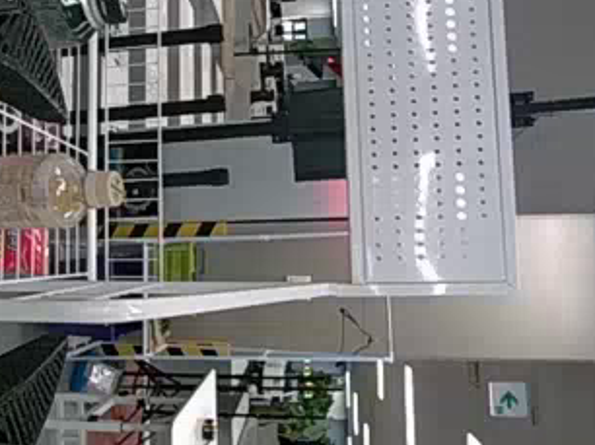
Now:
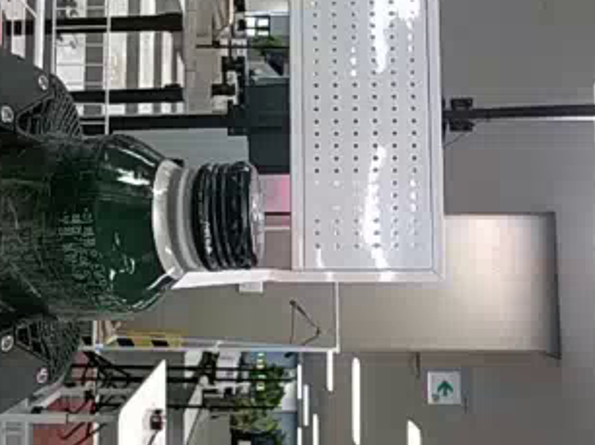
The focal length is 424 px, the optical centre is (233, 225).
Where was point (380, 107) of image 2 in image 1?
[441, 109]
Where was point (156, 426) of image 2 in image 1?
[208, 436]
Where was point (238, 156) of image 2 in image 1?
[283, 163]
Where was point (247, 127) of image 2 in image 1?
[291, 134]
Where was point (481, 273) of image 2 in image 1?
[546, 276]
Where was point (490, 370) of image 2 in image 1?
[561, 381]
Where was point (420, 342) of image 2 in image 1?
[481, 352]
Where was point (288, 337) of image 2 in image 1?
[338, 345]
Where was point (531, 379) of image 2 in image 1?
out of view
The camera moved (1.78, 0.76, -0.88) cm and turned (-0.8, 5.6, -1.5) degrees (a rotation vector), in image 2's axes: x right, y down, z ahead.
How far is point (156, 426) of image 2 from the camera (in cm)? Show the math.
Same point in image 1: (208, 436)
Lens distortion: small
Corrected for the turn = (208, 436) rotated by (0.8, -5.6, 1.5) degrees = (161, 430)
Parallax in x = 161 − 156 = 5 px, too small to triangulate
Depth by eye ≈ 157.1 cm
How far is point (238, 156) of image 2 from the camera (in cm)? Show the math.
Same point in image 1: (283, 163)
Lens distortion: small
Corrected for the turn = (283, 163) rotated by (0.8, -5.6, 1.5) degrees = (243, 158)
Parallax in x = 243 − 238 = 5 px, too small to triangulate
Depth by eye ≈ 227.5 cm
